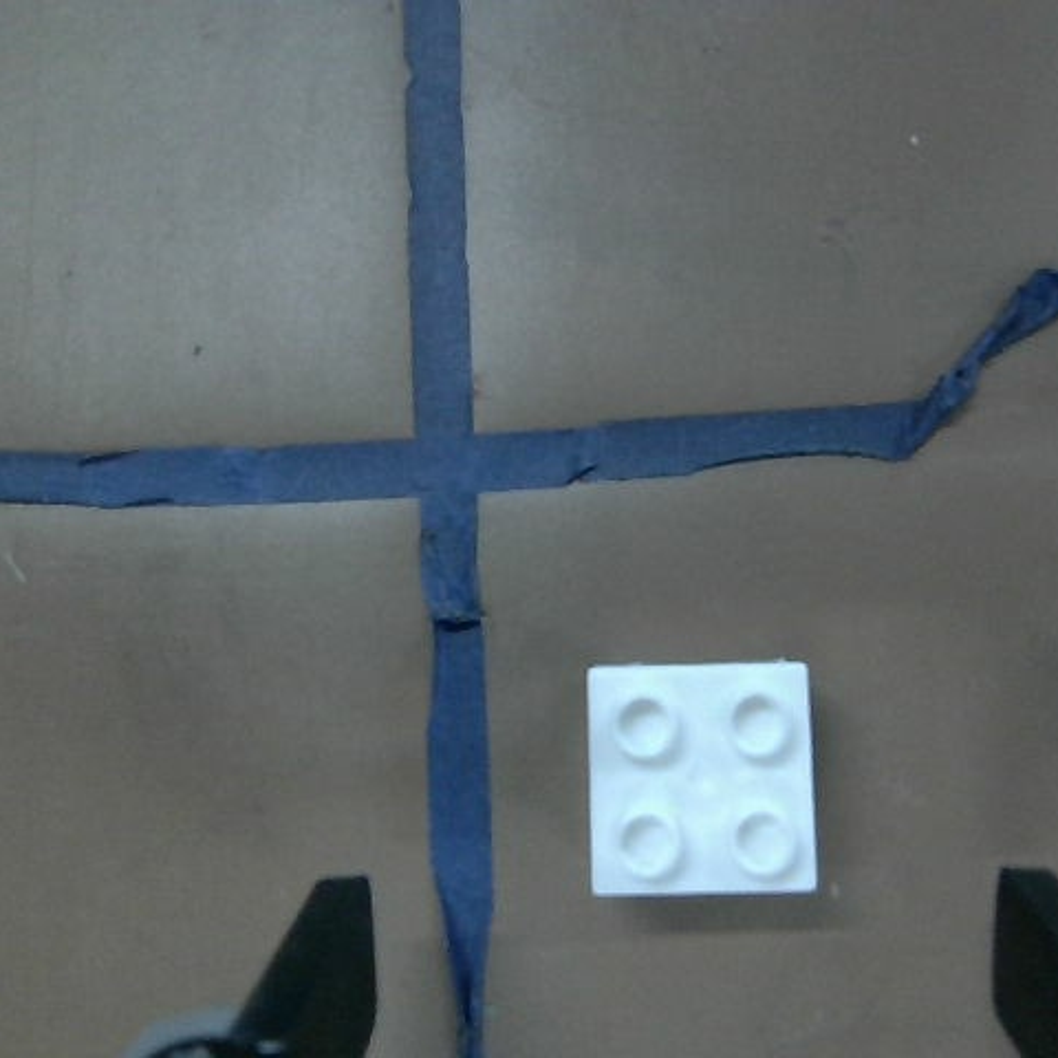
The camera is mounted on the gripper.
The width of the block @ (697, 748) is 0.031 meters.
